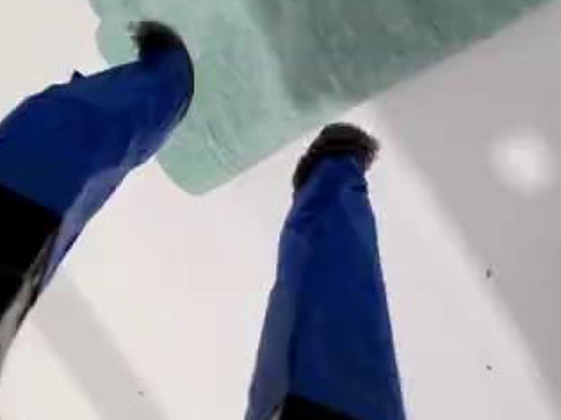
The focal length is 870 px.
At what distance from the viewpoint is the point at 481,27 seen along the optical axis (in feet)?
0.588

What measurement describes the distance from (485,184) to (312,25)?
53 millimetres

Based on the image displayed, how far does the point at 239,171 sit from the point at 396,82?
0.056 metres

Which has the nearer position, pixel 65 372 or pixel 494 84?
pixel 494 84

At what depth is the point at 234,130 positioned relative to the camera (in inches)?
8.93

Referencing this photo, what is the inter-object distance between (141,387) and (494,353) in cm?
13.6

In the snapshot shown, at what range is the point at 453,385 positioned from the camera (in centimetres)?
22.9

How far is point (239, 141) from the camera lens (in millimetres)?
228

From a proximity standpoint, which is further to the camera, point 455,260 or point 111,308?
point 111,308

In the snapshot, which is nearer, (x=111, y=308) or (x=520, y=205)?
(x=520, y=205)

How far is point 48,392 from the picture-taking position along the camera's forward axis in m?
0.337

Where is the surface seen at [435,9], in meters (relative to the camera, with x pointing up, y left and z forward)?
(0.042, -0.033, 0.183)

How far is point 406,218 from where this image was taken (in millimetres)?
212

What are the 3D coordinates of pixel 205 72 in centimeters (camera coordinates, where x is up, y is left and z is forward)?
(3.5, 1.9, 22.2)

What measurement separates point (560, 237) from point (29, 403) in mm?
235

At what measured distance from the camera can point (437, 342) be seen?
0.225m

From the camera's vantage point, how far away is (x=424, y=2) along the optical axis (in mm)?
184

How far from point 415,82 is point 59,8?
109 mm

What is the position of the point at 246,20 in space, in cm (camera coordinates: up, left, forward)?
(4.5, 0.8, 20.8)

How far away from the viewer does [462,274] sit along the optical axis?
211mm

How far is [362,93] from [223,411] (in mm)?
132
